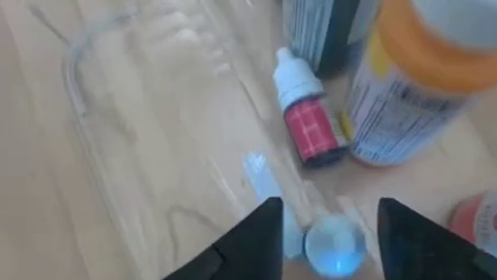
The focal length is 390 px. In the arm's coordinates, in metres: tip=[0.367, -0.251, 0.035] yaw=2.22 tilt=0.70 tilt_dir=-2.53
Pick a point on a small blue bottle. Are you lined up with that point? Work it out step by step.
Small blue bottle: at (332, 244)
Going straight down, the gripper lands at: (328, 231)
Error right in the picture ~ 0.002 m
Error up in the picture ~ -0.004 m
Picture right, in the arm's axes = (cos(yaw), sin(yaw)) = (cos(2.22), sin(2.22)) = (-0.605, 0.797)
Picture up, in the arm's axes = (-sin(yaw), cos(yaw)) = (-0.797, -0.605)
Move = error right * picture right + error up * picture up = 0.002 * (-0.605, 0.797) + (-0.004) * (-0.797, -0.605) = (0.002, 0.004) m
Target = tip + move = (0.367, -0.251) + (0.002, 0.004) = (0.369, -0.247) m
Length of the move = sqrt(0.002**2 + 0.004**2) = 0.004 m
Lined up (within 0.02 m)? 0.004 < 0.02, so yes
